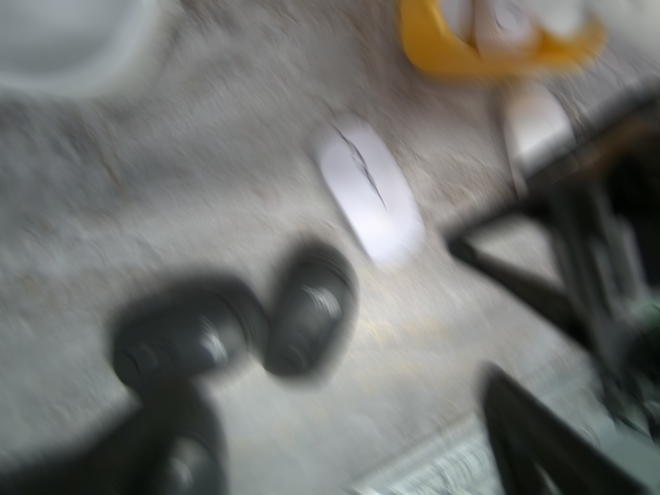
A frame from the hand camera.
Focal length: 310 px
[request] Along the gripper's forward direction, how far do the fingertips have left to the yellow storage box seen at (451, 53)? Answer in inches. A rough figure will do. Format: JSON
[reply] {"result_in": 7}
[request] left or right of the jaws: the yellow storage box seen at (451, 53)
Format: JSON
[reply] {"result": "right"}
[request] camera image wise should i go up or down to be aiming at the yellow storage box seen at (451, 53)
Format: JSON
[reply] {"result": "up"}
